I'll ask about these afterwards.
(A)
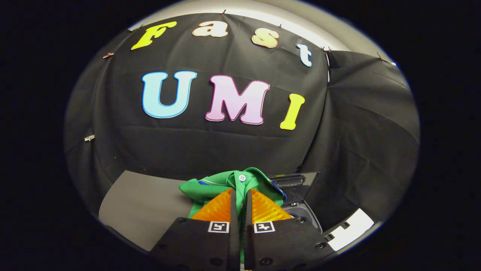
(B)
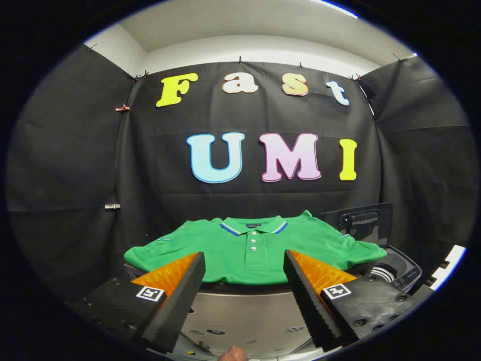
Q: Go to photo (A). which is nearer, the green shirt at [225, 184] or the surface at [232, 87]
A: the green shirt at [225, 184]
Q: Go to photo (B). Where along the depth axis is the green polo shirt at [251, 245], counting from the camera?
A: ~27.3 centimetres
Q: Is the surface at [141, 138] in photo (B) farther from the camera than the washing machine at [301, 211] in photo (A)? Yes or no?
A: yes
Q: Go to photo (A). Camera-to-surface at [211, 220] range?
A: ~7.1 centimetres
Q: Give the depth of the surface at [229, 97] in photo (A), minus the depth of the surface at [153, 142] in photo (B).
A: -17.7 centimetres
